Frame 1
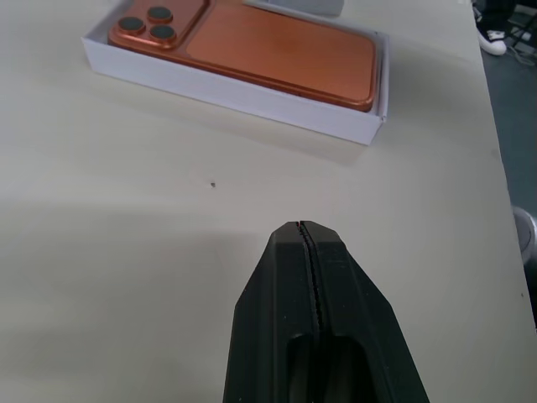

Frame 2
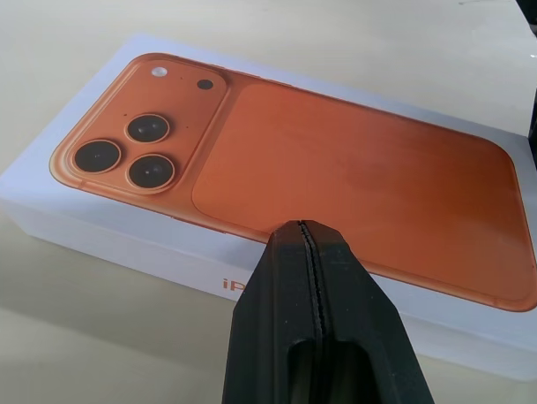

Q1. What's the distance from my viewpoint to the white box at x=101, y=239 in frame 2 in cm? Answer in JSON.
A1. {"answer_cm": 10.6}

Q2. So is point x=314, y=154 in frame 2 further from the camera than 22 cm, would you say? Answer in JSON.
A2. {"answer": false}

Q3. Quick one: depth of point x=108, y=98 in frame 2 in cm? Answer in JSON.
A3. {"answer_cm": 13.2}

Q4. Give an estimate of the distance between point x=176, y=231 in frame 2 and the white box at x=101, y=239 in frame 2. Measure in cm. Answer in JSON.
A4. {"answer_cm": 2.5}

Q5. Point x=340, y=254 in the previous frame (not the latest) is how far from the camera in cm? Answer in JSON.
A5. {"answer_cm": 7.3}

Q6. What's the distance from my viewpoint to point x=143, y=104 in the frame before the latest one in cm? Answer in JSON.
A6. {"answer_cm": 19.0}

